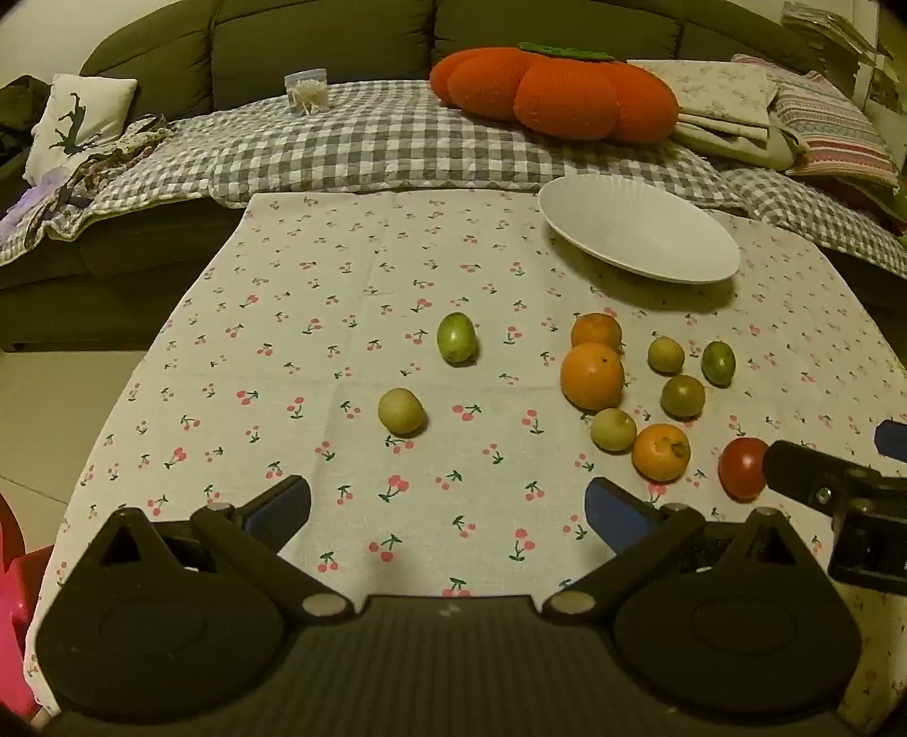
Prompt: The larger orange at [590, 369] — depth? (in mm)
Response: 244

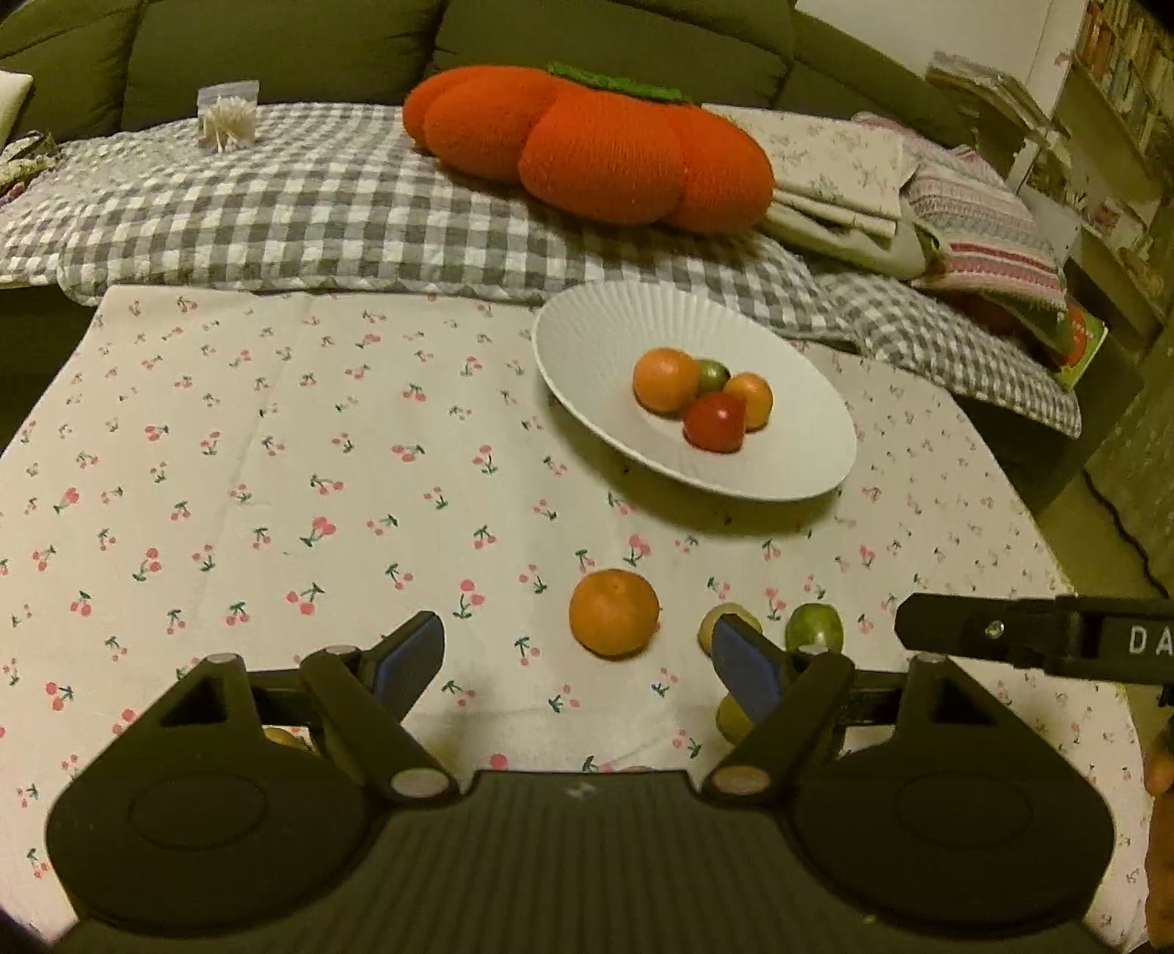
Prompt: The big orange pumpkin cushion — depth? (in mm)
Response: 348

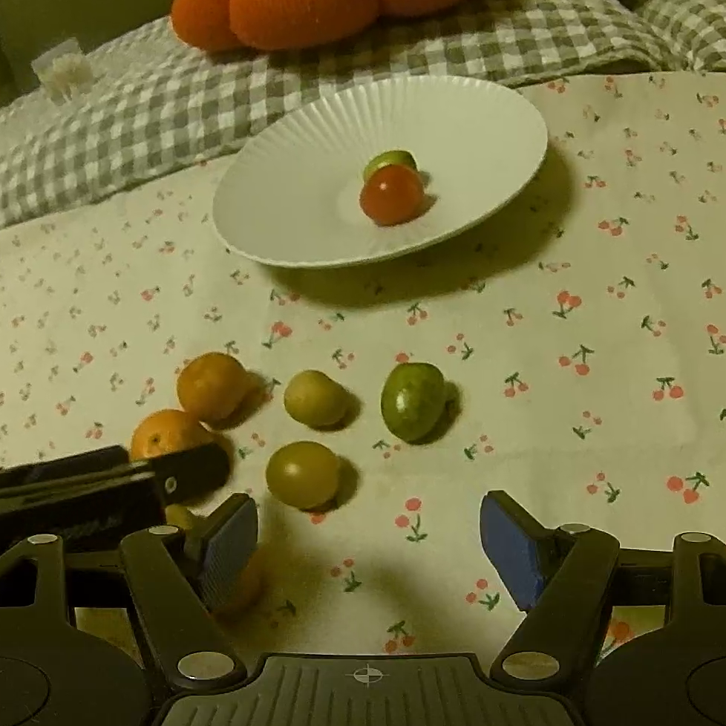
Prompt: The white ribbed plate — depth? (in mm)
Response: 353

